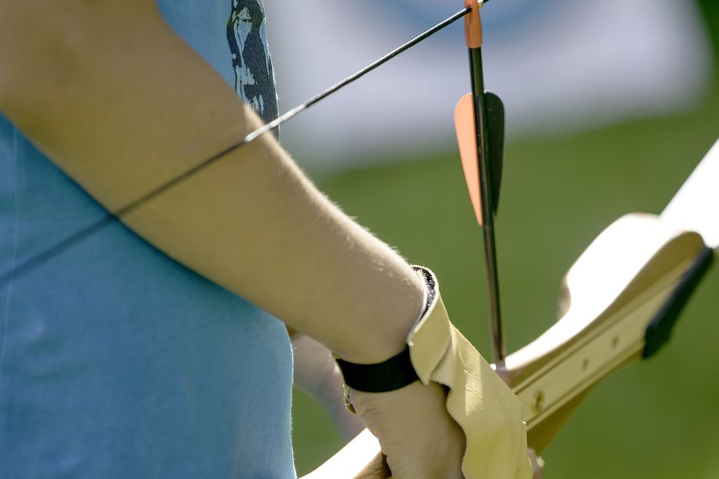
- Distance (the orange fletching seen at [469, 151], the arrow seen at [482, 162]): 1.2 cm.
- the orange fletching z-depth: 94.4 cm.
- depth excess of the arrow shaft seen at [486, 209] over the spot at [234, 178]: 23.0 cm.
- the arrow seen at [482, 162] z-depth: 93.9 cm.
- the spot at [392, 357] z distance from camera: 78.0 cm.
